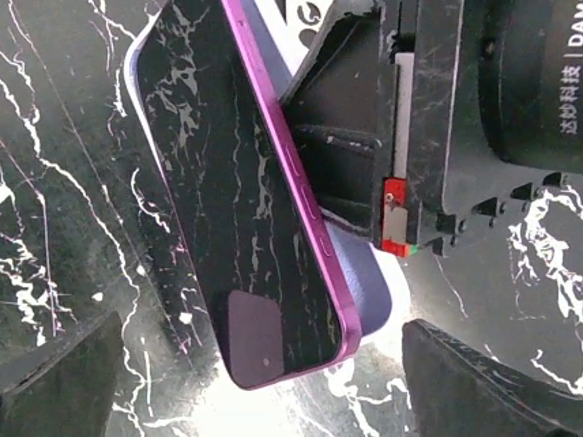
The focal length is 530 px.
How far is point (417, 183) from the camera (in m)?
0.119
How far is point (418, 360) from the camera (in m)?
0.135
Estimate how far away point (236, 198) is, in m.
0.182
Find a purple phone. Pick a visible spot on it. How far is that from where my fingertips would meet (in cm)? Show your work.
Where the fingertips would meet: pixel (264, 332), depth: about 14.9 cm
Purple phone: pixel (284, 312), depth: about 17.1 cm
Forward = object depth - fingertip depth = 17.1 - 14.9 = 2.2 cm
Right of the fingertips: about 0.6 cm
Down from the fingertips: about -0.4 cm
Total distance = sqrt(forward^2 + right^2 + down^2) = sqrt(2.2^2 + 0.6^2 + (-0.4)^2) = 2.3 cm
